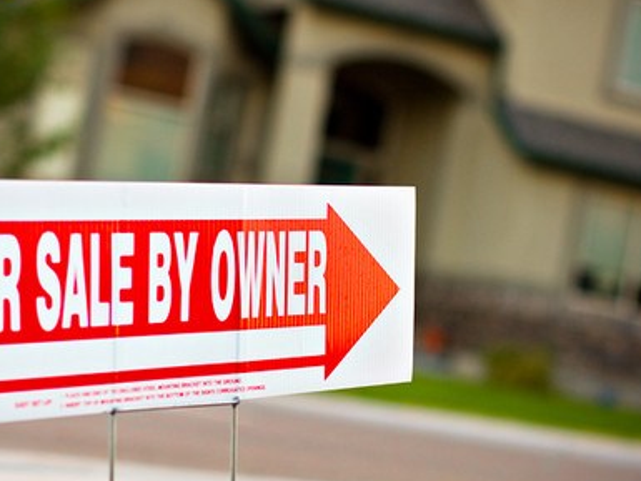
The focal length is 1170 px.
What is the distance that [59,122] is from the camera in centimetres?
2018

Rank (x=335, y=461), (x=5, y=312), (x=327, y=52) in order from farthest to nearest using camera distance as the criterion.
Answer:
(x=327, y=52) > (x=335, y=461) > (x=5, y=312)

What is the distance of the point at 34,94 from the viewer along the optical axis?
659 inches

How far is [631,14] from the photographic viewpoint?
73.6 feet

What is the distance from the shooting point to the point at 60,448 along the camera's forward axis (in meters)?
9.37

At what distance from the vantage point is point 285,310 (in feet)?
13.3

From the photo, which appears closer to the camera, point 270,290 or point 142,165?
point 270,290

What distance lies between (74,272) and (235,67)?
1819cm

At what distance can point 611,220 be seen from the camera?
22.1 m

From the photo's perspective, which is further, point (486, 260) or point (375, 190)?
point (486, 260)

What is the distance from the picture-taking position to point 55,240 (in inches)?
142

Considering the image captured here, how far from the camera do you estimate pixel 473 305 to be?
21624mm

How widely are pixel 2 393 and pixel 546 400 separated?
16.1 meters

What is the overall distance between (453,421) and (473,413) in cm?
98

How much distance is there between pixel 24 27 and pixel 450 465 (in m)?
9.14

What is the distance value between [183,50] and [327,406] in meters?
8.92

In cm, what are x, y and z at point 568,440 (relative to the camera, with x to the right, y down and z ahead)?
(298, 240, 1423)

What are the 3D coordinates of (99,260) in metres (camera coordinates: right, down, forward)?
(-0.70, 0.06, 3.69)

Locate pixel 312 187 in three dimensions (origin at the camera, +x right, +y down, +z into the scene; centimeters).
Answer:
(-3, -19, 411)

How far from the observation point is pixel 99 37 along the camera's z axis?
19919 millimetres

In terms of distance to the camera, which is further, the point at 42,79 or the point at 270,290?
the point at 42,79

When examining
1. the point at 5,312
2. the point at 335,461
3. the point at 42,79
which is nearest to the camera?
the point at 5,312

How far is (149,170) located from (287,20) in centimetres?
362
